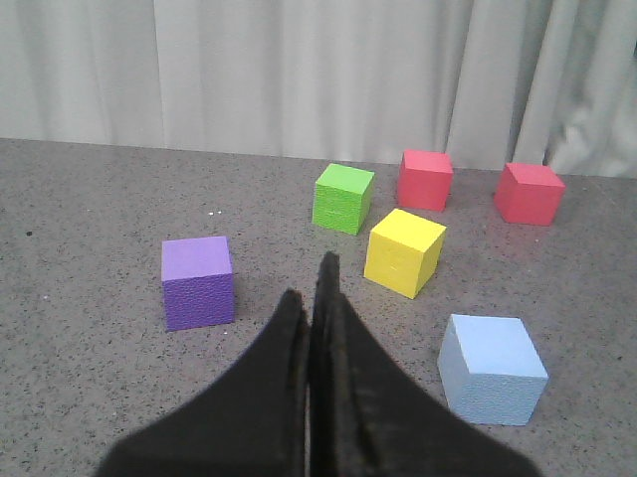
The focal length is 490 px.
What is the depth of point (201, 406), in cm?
6.8
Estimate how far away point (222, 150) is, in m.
0.775
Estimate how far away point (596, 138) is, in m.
0.760
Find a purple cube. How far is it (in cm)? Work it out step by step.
Position in the image: (195, 263)
Opposite edges: (193, 239), (201, 326)
Apparent span = √((201 − 193)² + (326 − 239)²) = 87 px
True span ≈ 8.2 cm
Depth = focal length × true span / apparent span = 490 × 8.2 / 87 = 46.2 cm
